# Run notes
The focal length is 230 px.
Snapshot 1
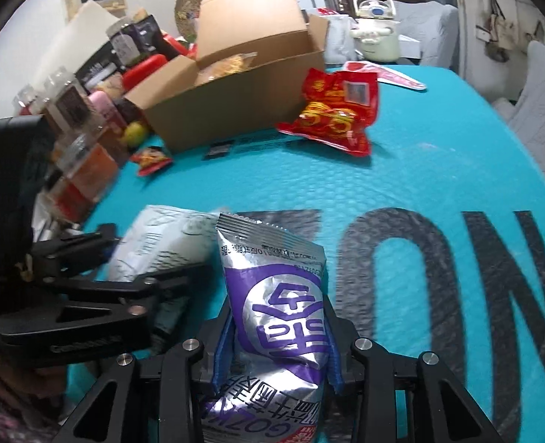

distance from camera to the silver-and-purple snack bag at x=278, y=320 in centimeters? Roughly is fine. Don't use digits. eight centimetres
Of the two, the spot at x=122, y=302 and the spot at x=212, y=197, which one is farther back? the spot at x=212, y=197
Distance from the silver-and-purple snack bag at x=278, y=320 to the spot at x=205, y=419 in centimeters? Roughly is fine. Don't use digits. five centimetres
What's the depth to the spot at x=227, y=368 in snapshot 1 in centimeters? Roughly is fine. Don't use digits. seven centimetres
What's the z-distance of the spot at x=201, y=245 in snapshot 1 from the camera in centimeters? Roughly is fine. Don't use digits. fourteen centimetres
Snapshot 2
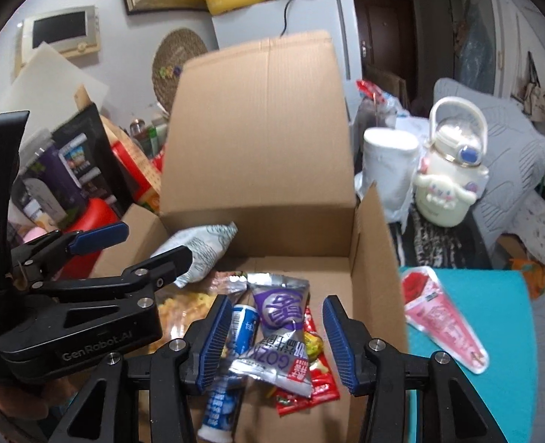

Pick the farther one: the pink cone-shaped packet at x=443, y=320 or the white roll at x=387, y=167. the white roll
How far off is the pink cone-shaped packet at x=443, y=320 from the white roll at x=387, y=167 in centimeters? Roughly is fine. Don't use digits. twenty centimetres
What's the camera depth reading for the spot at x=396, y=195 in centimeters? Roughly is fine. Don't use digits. twenty-eight centimetres
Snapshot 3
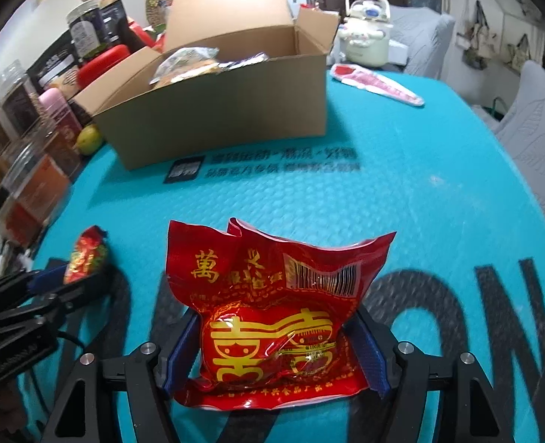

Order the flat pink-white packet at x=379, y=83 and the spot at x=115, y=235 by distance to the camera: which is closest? the spot at x=115, y=235
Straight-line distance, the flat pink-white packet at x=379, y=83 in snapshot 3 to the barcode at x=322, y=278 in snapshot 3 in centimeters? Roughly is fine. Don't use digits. thirty-two centimetres
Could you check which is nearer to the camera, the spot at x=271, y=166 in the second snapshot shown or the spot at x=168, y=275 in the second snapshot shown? the spot at x=168, y=275 in the second snapshot shown
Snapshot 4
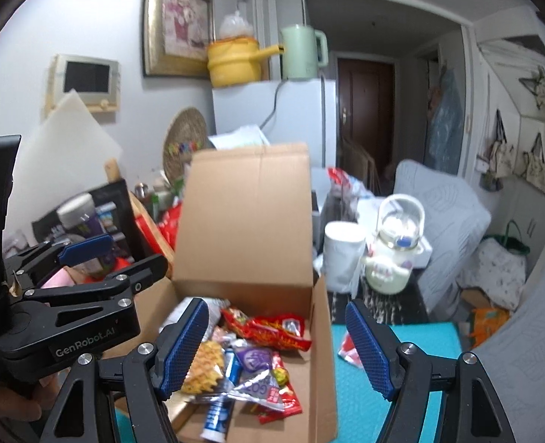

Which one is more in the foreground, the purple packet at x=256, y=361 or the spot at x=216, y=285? the purple packet at x=256, y=361
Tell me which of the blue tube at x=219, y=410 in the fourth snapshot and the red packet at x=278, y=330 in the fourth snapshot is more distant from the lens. the red packet
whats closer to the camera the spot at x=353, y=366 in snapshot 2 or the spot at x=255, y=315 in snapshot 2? the spot at x=353, y=366 in snapshot 2
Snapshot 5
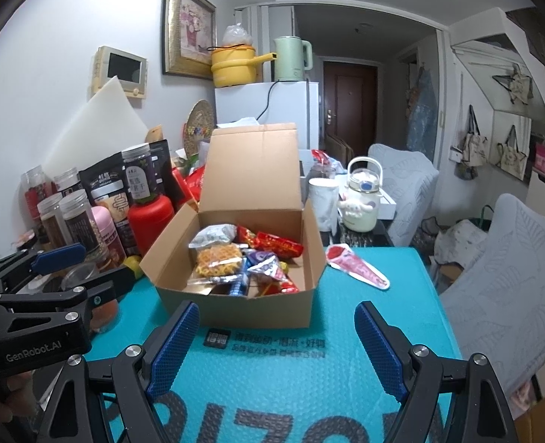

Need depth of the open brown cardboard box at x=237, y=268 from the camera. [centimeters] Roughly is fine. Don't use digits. thirty-seven centimetres
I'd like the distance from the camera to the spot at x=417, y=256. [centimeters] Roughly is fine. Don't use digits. forty-three centimetres
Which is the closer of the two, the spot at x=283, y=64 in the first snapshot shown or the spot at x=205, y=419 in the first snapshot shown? the spot at x=205, y=419 in the first snapshot shown
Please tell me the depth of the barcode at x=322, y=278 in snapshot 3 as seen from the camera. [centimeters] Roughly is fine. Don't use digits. eight centimetres
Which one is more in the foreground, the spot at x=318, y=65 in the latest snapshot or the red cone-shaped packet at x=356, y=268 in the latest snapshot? the red cone-shaped packet at x=356, y=268 in the latest snapshot
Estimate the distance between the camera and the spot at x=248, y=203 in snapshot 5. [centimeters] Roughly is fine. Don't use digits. forty-nine centimetres
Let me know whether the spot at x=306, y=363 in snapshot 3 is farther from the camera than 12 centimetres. no
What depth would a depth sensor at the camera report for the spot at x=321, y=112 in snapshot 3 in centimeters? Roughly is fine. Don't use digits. eighteen centimetres
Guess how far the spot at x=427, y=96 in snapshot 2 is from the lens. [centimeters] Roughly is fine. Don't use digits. two hundred thirty-one centimetres
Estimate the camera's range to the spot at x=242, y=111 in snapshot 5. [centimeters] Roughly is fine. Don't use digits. one hundred three centimetres
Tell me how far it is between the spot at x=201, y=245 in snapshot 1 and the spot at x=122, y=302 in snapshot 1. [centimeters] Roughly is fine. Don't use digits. six centimetres
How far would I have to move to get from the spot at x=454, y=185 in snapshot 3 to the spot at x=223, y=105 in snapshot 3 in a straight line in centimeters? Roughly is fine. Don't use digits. twenty-one centimetres
